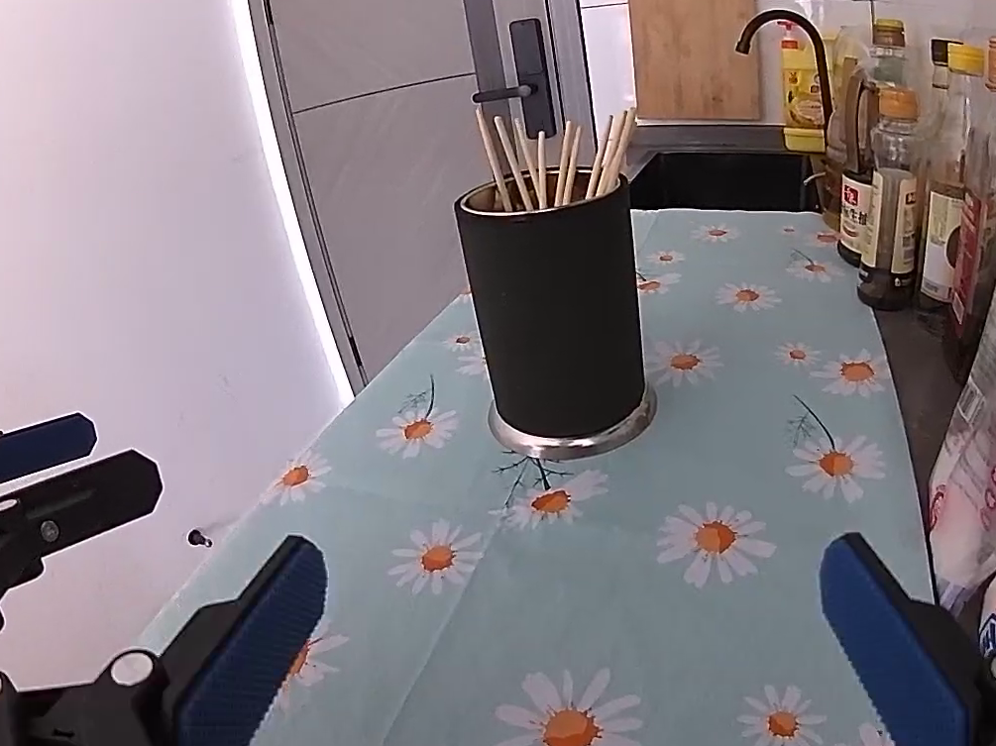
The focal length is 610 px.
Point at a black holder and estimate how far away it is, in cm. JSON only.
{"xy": [550, 273], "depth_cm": 33.5}
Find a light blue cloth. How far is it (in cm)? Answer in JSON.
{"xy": [550, 725], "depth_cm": 23.4}
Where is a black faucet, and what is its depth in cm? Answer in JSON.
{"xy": [775, 15], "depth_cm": 84.8}
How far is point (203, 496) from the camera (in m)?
1.432
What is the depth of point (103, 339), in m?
1.116
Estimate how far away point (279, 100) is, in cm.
144.1
